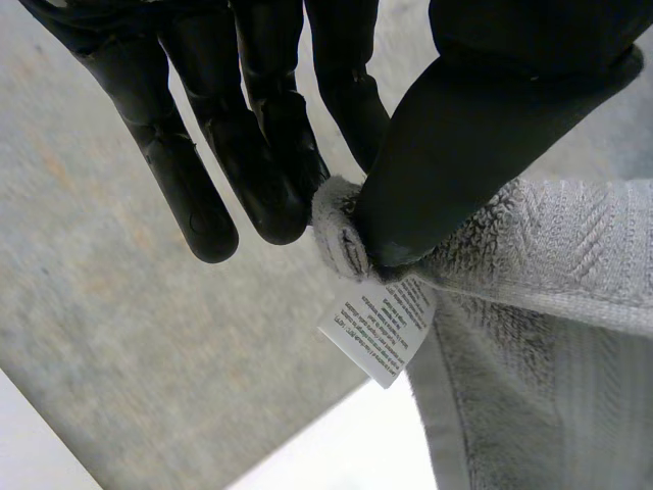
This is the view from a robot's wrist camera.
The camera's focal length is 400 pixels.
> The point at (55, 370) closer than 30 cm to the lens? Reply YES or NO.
NO
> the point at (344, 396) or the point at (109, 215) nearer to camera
the point at (109, 215)
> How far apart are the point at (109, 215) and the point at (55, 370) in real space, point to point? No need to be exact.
25 cm
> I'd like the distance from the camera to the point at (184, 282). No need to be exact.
66 cm
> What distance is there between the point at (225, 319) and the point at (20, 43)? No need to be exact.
50 cm
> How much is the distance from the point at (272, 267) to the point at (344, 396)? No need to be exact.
28 cm
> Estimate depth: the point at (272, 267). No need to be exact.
70 cm
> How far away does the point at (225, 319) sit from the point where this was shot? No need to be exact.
68 cm
